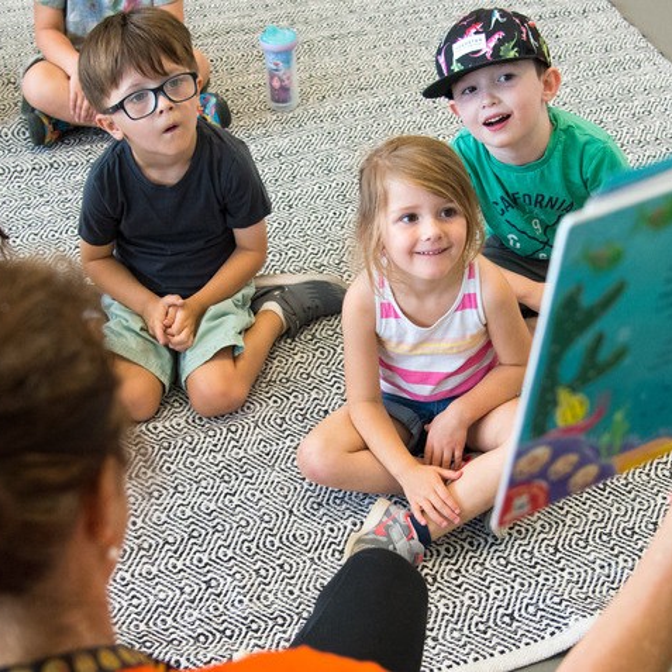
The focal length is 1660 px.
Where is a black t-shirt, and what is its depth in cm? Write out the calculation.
Pixel: (175, 210)
Opposite edges: (79, 237), (264, 186)
Apparent size = √((264 - 79)² + (237 - 186)²) = 192 px
Physical size ≈ 29.1 cm
Depth = focal length × physical size / apparent size = 1660 × 29.1 / 192 = 251.6 cm
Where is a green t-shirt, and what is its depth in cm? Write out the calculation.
Pixel: (540, 182)
Opposite edges: (485, 214), (613, 141)
Apparent size = √((613 - 485)² + (214 - 141)²) = 147 px
Physical size ≈ 22.3 cm
Depth = focal length × physical size / apparent size = 1660 × 22.3 / 147 = 251.8 cm
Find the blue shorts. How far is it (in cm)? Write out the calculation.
Pixel: (192, 358)
Opposite edges: (104, 347), (255, 321)
Apparent size = √((255 - 104)² + (347 - 321)²) = 153 px
Physical size ≈ 23.3 cm
Depth = focal length × physical size / apparent size = 1660 × 23.3 / 153 = 252.8 cm
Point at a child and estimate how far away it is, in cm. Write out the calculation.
Pixel: (420, 355)
Opposite edges: (414, 562), (428, 140)
Apparent size = √((428 - 414)² + (562 - 140)²) = 422 px
Physical size ≈ 58.6 cm
Depth = focal length × physical size / apparent size = 1660 × 58.6 / 422 = 230.5 cm
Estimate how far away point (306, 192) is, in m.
2.92
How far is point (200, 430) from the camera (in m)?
2.48
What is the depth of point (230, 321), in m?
2.54
